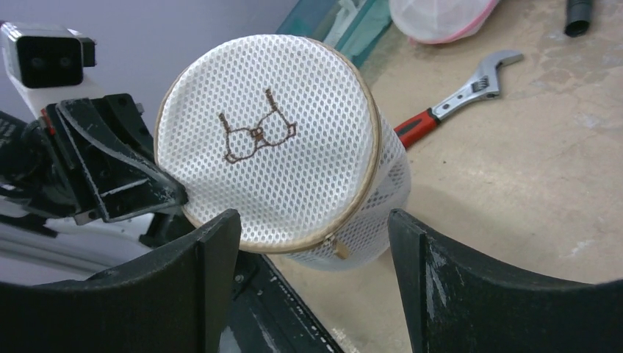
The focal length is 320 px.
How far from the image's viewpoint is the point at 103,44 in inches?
23.76

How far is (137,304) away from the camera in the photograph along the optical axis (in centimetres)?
6.5

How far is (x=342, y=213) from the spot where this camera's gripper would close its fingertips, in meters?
0.063

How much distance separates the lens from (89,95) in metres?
0.272

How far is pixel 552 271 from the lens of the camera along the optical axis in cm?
28.7

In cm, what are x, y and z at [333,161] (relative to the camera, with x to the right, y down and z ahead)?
(1.0, -1.4, 21.4)

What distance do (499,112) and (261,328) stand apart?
0.431m

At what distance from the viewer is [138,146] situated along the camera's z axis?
25.3cm

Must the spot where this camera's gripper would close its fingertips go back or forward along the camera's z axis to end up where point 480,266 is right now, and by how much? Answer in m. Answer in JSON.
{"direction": "back", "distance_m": 0.070}

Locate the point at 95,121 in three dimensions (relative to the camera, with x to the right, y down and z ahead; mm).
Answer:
(-172, -47, 244)

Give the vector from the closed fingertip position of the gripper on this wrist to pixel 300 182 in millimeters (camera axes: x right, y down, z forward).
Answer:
(-10, -15, 68)

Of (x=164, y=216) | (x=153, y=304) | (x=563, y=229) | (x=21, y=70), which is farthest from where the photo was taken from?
(x=164, y=216)

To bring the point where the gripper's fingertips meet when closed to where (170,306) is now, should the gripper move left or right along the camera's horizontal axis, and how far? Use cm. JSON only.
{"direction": "left", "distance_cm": 3.5}

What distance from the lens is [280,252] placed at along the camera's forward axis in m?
0.217

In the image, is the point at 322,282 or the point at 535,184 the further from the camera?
the point at 322,282

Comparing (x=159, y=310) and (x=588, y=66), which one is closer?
(x=159, y=310)

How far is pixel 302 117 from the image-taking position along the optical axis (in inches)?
8.58

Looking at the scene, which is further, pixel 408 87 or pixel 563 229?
pixel 408 87

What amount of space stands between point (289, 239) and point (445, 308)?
0.464 feet

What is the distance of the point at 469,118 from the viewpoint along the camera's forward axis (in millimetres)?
410

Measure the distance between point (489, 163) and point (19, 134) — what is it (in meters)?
0.468

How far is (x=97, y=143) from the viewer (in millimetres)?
236

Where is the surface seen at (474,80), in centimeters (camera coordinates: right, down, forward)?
(20.7, -13.3, 41.6)

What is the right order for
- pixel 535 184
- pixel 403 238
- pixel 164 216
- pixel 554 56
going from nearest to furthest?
1. pixel 403 238
2. pixel 535 184
3. pixel 554 56
4. pixel 164 216

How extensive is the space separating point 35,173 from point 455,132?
46.1 centimetres

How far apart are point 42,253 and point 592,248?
0.905 meters

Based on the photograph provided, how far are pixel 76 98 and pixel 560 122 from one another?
469 millimetres
